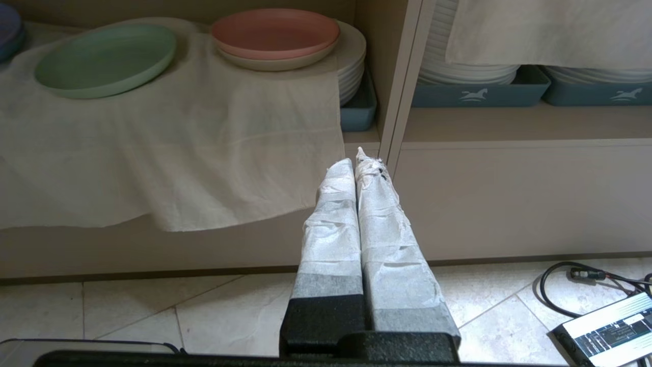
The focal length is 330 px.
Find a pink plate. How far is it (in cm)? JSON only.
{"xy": [261, 33], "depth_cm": 54.7}
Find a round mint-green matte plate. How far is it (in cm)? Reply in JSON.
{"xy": [116, 57], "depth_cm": 50.0}
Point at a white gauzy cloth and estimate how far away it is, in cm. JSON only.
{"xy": [205, 149], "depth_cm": 45.6}
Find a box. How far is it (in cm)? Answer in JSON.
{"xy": [517, 95], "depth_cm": 52.9}
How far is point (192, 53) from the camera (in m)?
0.49
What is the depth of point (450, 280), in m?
0.76
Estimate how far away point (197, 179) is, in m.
0.47
